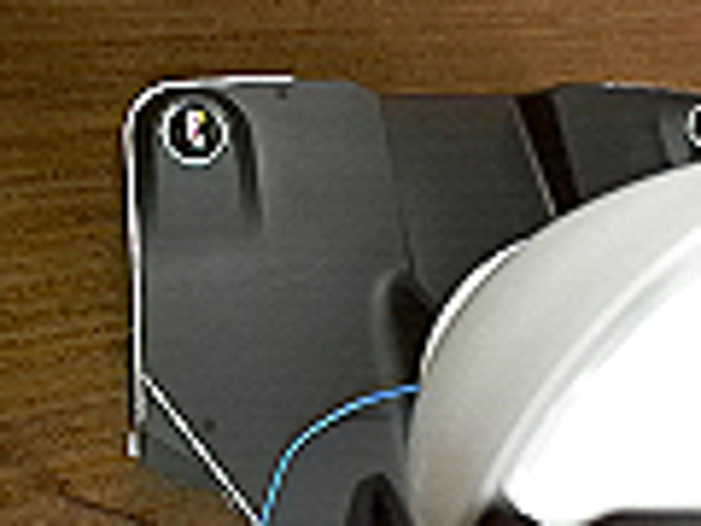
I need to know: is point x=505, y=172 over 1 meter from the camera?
nope
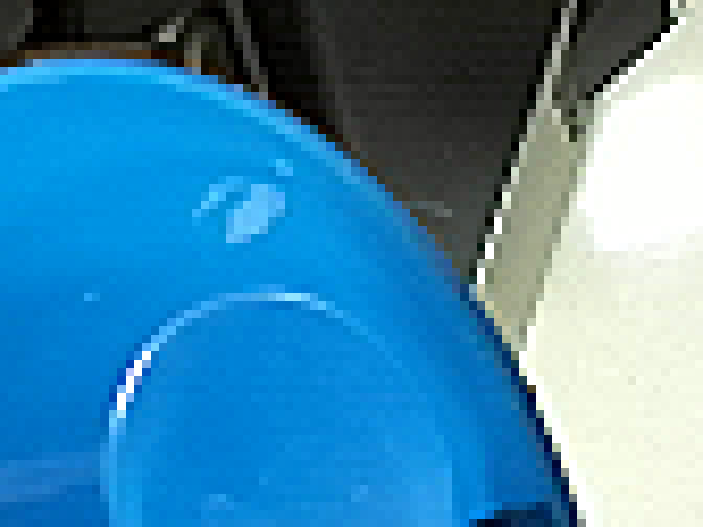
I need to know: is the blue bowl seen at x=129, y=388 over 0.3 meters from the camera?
nope
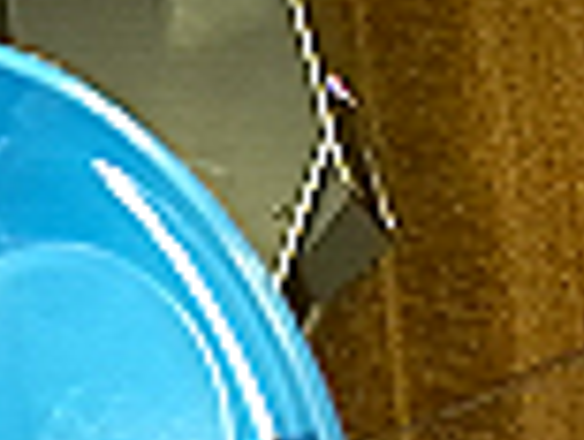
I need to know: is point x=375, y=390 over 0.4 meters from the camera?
yep
